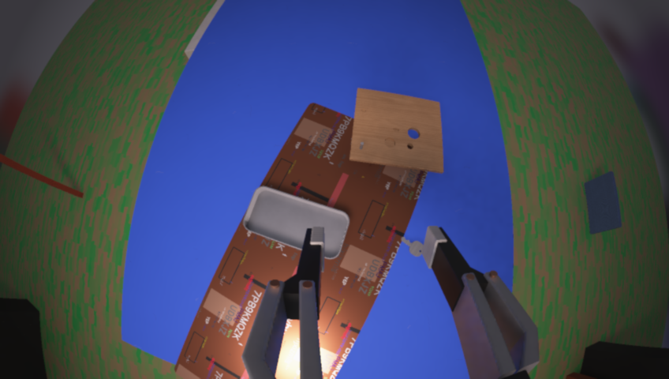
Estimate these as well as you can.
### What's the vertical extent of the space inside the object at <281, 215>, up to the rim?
2.0 cm

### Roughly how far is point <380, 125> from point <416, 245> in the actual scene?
22.2 cm

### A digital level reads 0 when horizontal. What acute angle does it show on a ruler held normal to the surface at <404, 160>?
90 degrees

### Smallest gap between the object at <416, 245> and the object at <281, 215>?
8.9 cm

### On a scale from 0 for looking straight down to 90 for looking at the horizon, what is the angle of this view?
17 degrees

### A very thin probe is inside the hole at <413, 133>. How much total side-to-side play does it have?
2.4 cm

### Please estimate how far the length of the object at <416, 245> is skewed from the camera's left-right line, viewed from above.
37 degrees

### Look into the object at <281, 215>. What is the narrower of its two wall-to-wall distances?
7.3 cm

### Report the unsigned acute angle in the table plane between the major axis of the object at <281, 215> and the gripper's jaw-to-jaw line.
17 degrees

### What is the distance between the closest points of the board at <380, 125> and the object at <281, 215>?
9.3 cm

